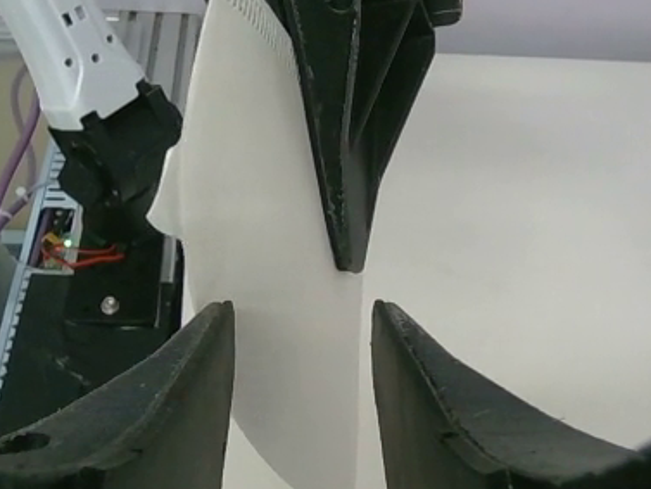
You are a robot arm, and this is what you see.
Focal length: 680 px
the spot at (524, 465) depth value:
2.5 inches.
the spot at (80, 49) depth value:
17.1 inches.
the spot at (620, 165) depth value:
27.8 inches.
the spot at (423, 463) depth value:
3.3 inches.
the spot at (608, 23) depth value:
32.2 inches.
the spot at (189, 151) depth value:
5.4 inches.
